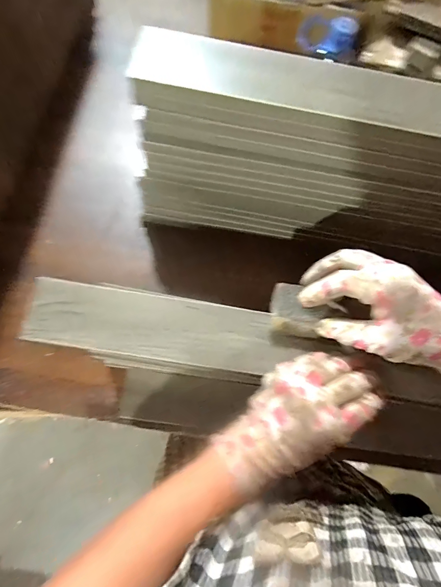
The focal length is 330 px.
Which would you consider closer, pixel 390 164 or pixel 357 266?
pixel 357 266

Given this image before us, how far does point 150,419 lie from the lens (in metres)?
0.432

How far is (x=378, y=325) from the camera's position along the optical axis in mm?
271

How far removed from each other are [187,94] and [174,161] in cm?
7.4

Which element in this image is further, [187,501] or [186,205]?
[186,205]

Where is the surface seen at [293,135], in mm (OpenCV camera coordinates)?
(72, -154, 325)

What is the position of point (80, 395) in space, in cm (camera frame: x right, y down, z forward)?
(-18.8, 13.7, 44.6)

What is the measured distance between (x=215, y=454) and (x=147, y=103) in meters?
0.329

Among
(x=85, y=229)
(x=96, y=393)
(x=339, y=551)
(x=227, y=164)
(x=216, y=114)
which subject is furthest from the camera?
(x=85, y=229)

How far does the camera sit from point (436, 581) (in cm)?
19.6

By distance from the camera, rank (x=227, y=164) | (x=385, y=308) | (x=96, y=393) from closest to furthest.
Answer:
(x=385, y=308), (x=227, y=164), (x=96, y=393)

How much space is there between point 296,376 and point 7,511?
133.5cm

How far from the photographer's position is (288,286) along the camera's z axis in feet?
1.097

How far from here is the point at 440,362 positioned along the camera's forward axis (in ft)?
0.847

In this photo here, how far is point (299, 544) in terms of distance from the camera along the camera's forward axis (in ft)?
0.726

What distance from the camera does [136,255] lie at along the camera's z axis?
49.8 cm

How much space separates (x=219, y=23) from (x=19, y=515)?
59.95 inches

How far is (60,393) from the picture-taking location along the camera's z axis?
44.4 centimetres

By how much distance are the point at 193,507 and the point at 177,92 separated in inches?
14.40

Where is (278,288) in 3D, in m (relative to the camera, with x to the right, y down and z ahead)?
(0.059, -0.005, 0.339)

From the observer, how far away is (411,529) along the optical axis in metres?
0.242

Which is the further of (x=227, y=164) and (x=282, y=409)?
(x=227, y=164)

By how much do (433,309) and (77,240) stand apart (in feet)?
1.507
